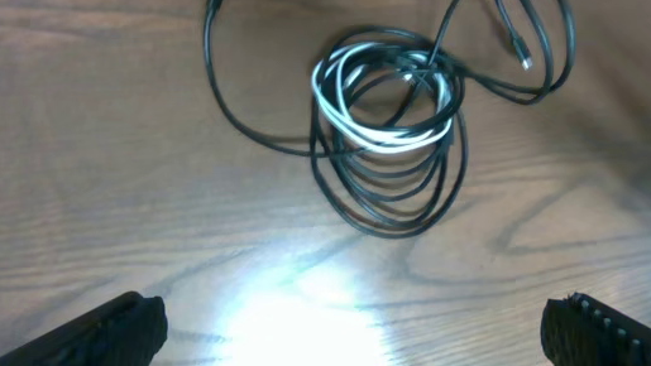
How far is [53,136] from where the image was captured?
1.045 ft

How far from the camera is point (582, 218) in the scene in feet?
1.22

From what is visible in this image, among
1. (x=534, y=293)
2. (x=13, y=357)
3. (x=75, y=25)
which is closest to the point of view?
(x=13, y=357)

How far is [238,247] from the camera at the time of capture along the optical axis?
0.34 meters

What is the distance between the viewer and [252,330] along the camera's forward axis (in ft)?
1.11

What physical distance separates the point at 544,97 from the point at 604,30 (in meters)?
0.10

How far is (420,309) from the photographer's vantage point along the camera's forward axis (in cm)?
35.5

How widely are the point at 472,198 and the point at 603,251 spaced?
0.482ft

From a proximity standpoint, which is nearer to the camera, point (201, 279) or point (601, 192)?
point (201, 279)

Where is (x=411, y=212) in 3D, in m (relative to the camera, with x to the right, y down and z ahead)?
(0.075, 0.026, 0.351)

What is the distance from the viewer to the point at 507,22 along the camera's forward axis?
13.98 inches

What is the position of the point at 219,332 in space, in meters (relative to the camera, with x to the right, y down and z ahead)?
(-0.084, 0.119, 0.336)

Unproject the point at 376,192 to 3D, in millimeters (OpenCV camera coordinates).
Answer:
(43, 8, 347)

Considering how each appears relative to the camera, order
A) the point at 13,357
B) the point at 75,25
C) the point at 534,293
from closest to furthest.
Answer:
the point at 13,357
the point at 75,25
the point at 534,293

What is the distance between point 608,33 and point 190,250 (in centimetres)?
42.9

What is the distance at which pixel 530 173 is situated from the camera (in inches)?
14.31

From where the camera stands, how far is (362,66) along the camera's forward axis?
336 mm

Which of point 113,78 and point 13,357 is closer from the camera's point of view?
point 13,357

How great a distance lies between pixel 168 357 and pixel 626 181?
0.44 m

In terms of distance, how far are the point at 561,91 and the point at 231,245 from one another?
326mm

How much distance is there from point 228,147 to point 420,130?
151mm

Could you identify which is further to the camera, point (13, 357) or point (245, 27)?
point (245, 27)

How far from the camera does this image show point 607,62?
1.215 ft
